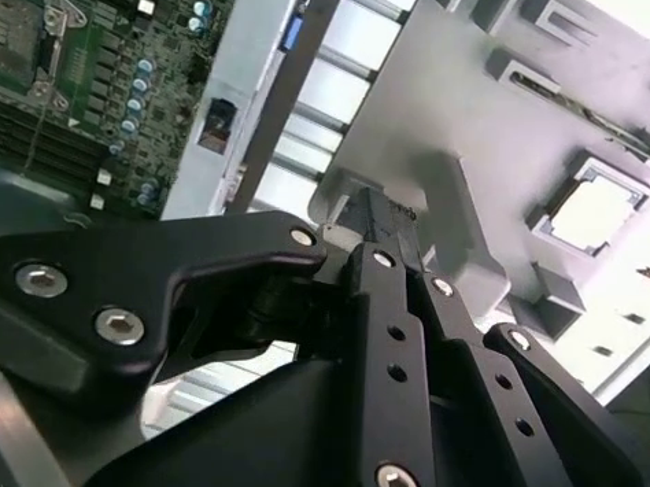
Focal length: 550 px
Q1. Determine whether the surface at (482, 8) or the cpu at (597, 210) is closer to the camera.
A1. The surface at (482, 8), it seems.

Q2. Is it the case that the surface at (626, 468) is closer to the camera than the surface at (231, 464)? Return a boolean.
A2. False

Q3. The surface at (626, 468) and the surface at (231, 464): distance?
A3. Close to 2.7 inches.

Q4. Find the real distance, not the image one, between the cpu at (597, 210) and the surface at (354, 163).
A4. About 6.6 inches, straight-line.

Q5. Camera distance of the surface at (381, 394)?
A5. It's roughly 3.1 inches from the lens.

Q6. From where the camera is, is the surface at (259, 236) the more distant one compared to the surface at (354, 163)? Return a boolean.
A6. False

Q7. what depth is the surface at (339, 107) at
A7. It's 14.1 inches away.

